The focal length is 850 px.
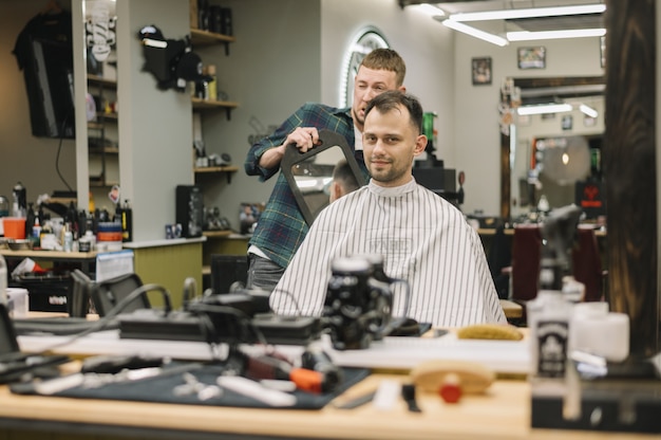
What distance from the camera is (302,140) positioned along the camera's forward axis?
11.2ft

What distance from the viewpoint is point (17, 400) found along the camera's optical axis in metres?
1.57

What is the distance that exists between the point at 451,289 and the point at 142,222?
3.61 m

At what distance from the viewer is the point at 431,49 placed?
1014cm

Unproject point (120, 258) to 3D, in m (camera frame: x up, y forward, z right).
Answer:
(-0.26, 5.61, -1.39)

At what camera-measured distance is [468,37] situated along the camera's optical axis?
1100cm

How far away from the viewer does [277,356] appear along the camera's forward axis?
1.71 meters

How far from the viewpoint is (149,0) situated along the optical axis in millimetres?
6078

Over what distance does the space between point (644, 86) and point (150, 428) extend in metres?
1.28

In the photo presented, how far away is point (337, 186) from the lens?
3555 mm

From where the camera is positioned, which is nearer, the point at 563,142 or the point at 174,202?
the point at 174,202

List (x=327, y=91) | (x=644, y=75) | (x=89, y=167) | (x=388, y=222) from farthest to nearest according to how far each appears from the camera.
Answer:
(x=327, y=91) → (x=89, y=167) → (x=388, y=222) → (x=644, y=75)

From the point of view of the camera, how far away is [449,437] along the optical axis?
135cm

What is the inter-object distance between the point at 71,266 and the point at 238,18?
2.89m

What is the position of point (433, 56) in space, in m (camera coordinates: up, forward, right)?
(1.96, 10.18, 1.24)

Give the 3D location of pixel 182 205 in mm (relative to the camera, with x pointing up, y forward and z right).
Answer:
(108, 6383, -1119)

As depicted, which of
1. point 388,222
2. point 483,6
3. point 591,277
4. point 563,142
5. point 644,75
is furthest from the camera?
point 563,142

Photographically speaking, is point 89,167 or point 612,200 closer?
point 612,200

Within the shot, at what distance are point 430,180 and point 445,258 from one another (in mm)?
3131

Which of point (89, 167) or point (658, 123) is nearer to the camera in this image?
point (658, 123)

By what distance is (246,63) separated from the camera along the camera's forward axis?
740 centimetres

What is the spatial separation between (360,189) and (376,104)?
40cm

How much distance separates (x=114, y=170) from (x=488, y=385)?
488 cm
